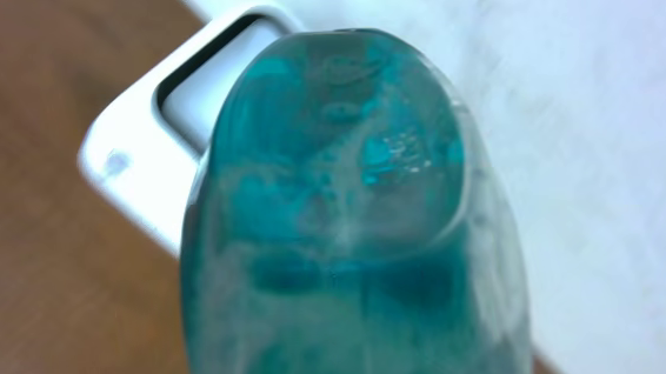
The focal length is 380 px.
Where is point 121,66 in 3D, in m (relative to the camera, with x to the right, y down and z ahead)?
(-0.128, -0.073, 0.232)

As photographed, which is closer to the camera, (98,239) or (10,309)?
(10,309)

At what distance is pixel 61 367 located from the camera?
17.7 centimetres

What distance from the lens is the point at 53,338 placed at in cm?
17.8

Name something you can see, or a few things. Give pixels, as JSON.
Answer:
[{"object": "teal bottle", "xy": [353, 214]}]

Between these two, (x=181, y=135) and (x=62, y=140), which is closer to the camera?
(x=181, y=135)

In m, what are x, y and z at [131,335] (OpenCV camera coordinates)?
(-0.104, 0.076, 0.195)

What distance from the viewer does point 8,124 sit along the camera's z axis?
192 millimetres

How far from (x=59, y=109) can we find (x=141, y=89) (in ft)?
0.248

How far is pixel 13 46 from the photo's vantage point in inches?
8.01

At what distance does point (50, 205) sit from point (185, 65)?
0.328 ft

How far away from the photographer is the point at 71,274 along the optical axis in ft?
0.619

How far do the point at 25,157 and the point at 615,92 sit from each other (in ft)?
0.936

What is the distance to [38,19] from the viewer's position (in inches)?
8.42

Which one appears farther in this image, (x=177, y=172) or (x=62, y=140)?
(x=62, y=140)

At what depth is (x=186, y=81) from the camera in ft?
0.579

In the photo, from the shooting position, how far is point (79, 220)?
0.197 meters

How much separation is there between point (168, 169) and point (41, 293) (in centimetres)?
8.9
